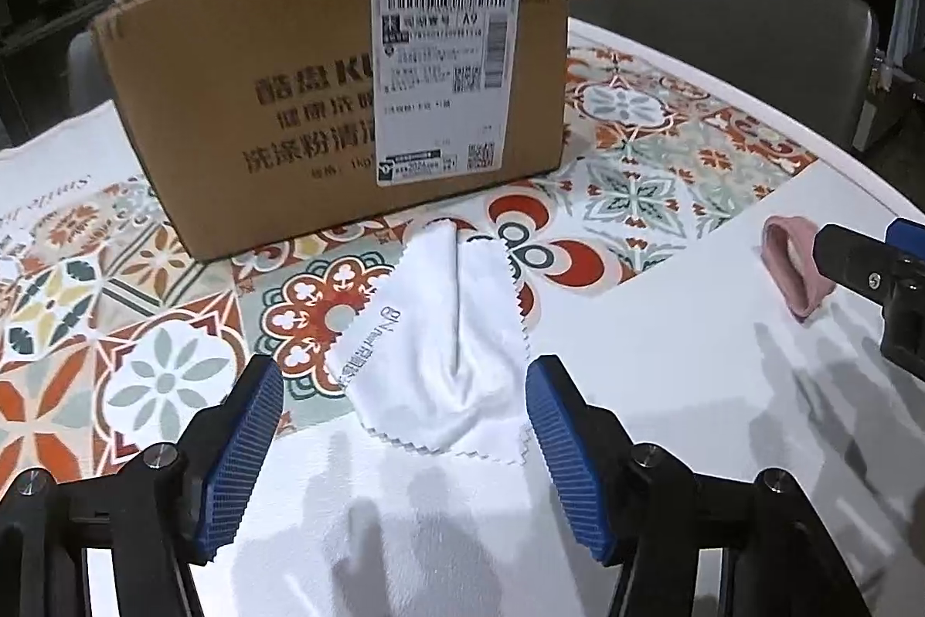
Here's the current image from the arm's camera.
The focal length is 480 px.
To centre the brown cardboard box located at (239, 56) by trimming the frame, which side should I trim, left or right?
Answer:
Right.
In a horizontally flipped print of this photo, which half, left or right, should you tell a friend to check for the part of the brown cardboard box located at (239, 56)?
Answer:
Right.
